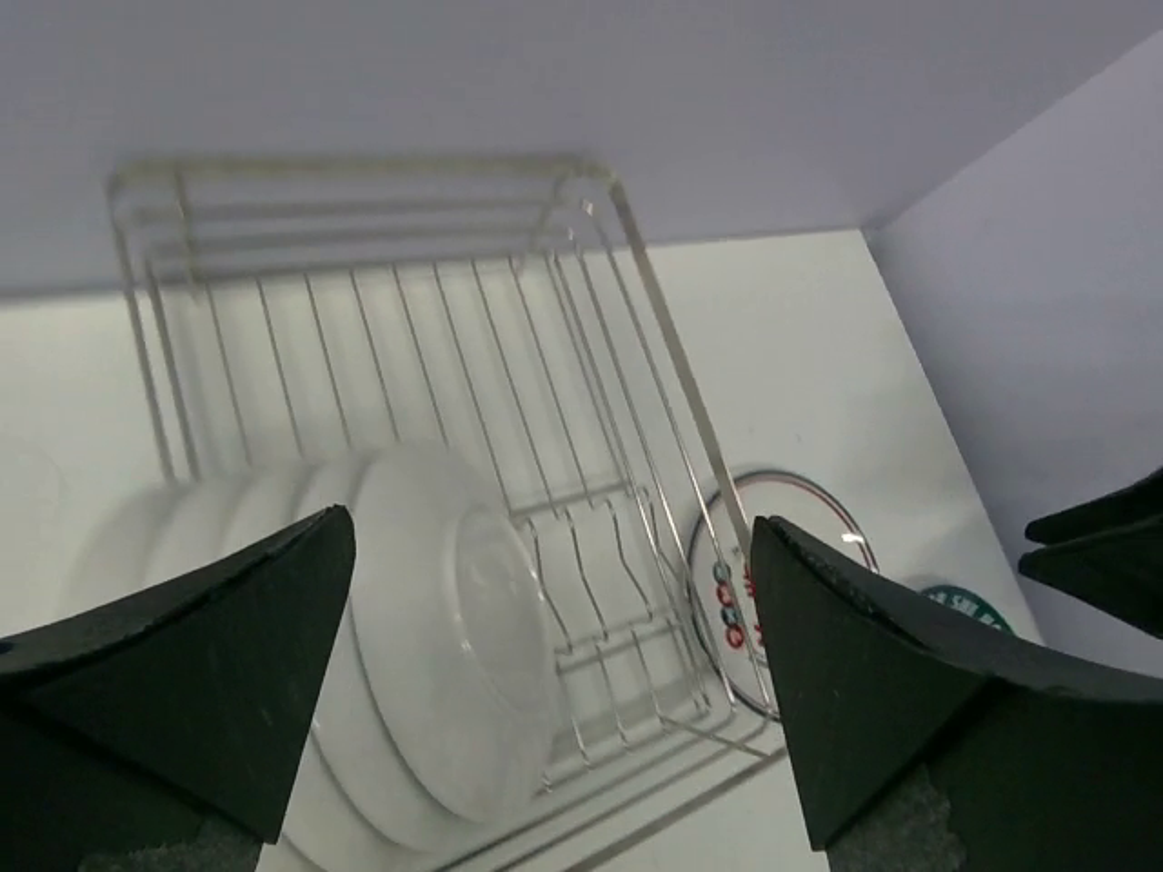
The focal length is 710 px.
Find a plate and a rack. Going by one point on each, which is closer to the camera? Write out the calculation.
Plate: at (446, 591), depth ≈ 31.8 cm
Rack: at (329, 307), depth ≈ 48.5 cm
Comparison: 31.8 < 48.5
Closer to the camera: plate
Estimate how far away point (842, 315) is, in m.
0.72
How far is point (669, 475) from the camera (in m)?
0.57
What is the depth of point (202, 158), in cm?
35.7
